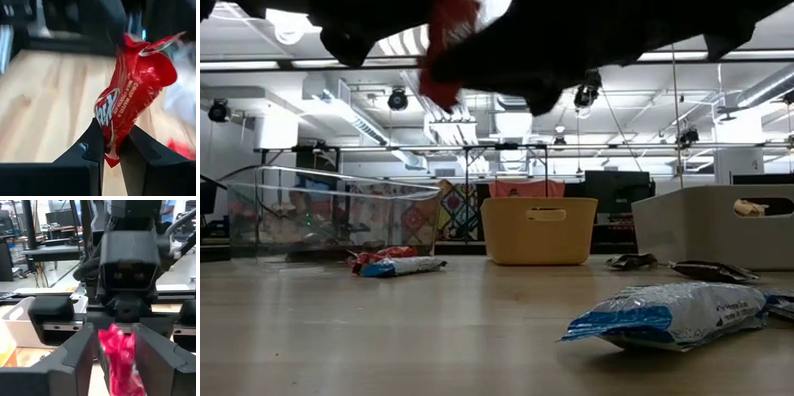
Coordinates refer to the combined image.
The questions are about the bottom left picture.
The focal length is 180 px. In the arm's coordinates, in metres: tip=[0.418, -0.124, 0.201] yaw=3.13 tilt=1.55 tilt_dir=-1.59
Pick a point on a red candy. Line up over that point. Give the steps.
Red candy: pixel (119, 358)
Going straight down, the gripper lands at: (113, 337)
Error right in the picture ~ 0.002 m
Error up in the picture ~ -0.011 m
Picture right, in the arm's axes = (cos(yaw), sin(yaw)) = (cos(3.13), sin(3.13)) = (-1.000, 0.012)
Picture up, in the arm's axes = (-sin(yaw), cos(yaw)) = (-0.012, -1.000)
Move = error right * picture right + error up * picture up = 0.002 * (-1.000, 0.012) + (-0.011) * (-0.012, -1.000) = (-0.002, 0.011) m
Goal = tip + move = (0.418, -0.124) + (-0.002, 0.011) = (0.416, -0.113) m
Distance to move = sqrt((-0.002)**2 + 0.011**2) = 0.011 m
Lined up already (within 0.02 m)? 0.011 < 0.02, so yes
